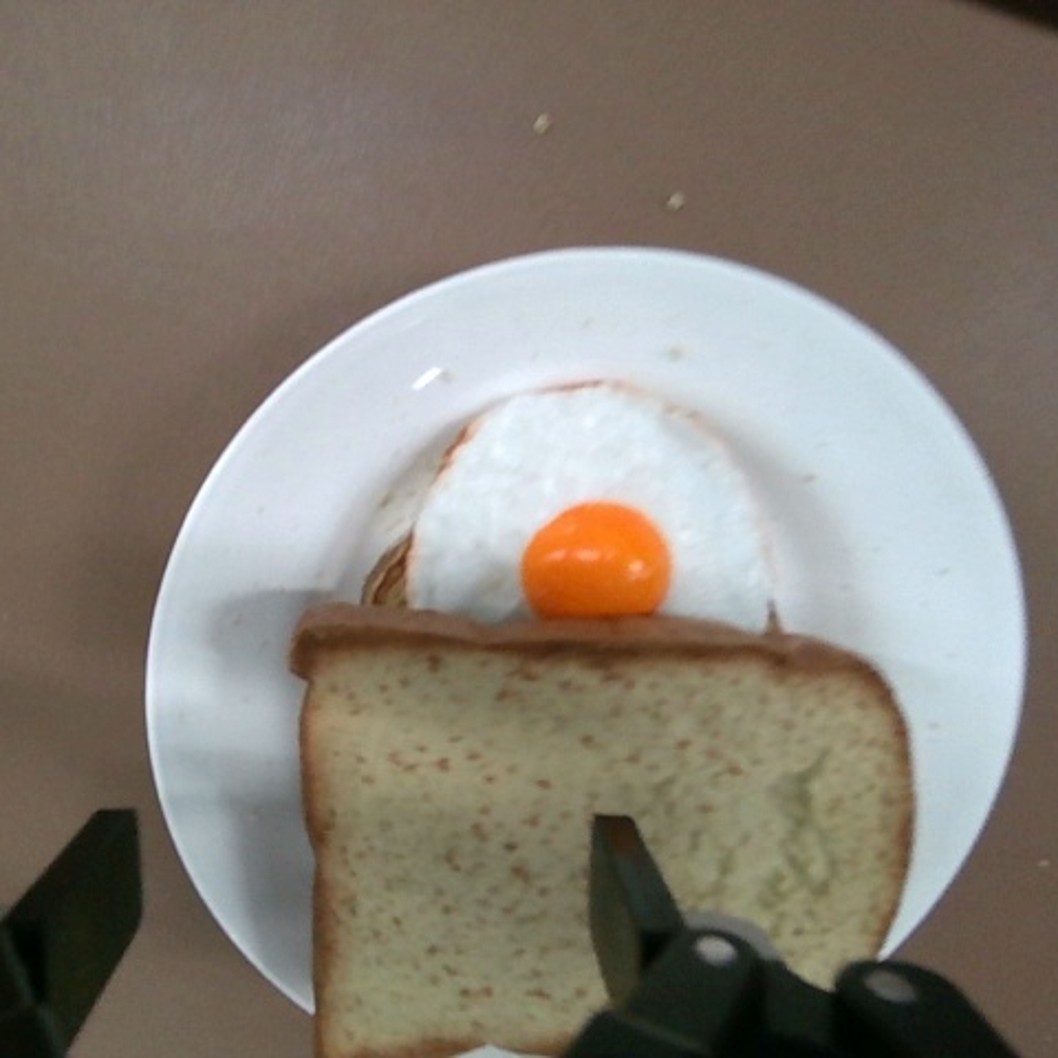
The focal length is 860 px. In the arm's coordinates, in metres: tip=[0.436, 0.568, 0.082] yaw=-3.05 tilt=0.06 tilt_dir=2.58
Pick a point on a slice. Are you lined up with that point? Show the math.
Slice: at (463, 748)
Going straight down, the gripper lands at: (372, 773)
Gap right in the image ≈ 0.022 m
Gap up in the image ≈ 0.006 m
Image right, in the arm's axes = (cos(yaw), sin(yaw)) = (cos(-3.05), sin(-3.05)) = (-0.996, -0.091)
Image up, in the arm's axes = (-sin(yaw), cos(yaw)) = (0.091, -0.996)
Move = gap right × image right + gap up × image up = 0.022 × (-0.996, -0.091) + 0.006 × (0.091, -0.996) = (-0.021, -0.008) m
Target = tip + move = (0.436, 0.568) + (-0.021, -0.008) = (0.415, 0.560) m
Distance to move = √((-0.021)² + (-0.008)²) = 0.022 m
Lined up (within 0.02 m)? 0.022 ≥ 0.02, so no
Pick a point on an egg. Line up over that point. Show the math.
Egg: at (583, 501)
Going straight down, the gripper lands at: (372, 773)
Gap right in the image ≈ 0.054 m
Gap up in the image ≈ 0.058 m
Image right, in the arm's axes = (cos(yaw), sin(yaw)) = (cos(-3.05), sin(-3.05)) = (-0.996, -0.091)
Image up, in the arm's axes = (-sin(yaw), cos(yaw)) = (0.091, -0.996)
Move = gap right × image right + gap up × image up = 0.054 × (-0.996, -0.091) + 0.058 × (0.091, -0.996) = (-0.049, -0.063) m
Target = tip + move = (0.436, 0.568) + (-0.049, -0.063) = (0.387, 0.505) m
Distance to move = √((-0.049)² + (-0.063)²) = 0.080 m
Lined up to begin with (within 0.02 m)? 0.080 ≥ 0.02, so no
